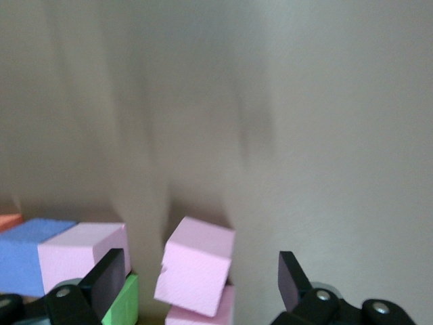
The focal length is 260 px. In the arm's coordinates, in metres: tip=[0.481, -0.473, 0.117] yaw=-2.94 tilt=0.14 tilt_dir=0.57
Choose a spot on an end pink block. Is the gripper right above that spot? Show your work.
End pink block: at (195, 266)
Going straight down, the gripper lands at: (223, 207)
Error right in the picture ≈ -0.018 m
Error up in the picture ≈ -0.034 m
Picture right, in the arm's axes = (cos(yaw), sin(yaw)) = (cos(-2.94), sin(-2.94)) = (-0.980, -0.200)
Picture up, in the arm's axes = (-sin(yaw), cos(yaw)) = (0.200, -0.980)
Move = error right × picture right + error up × picture up = -0.018 × (-0.980, -0.200) + (-0.034) × (0.200, -0.980) = (0.011, 0.037) m
Target = tip + move = (0.481, -0.473) + (0.011, 0.037) = (0.492, -0.436) m
Length of the move = √(0.011² + 0.037²) = 0.039 m
Lined up (within 0.02 m)? 0.039 ≥ 0.02, so no
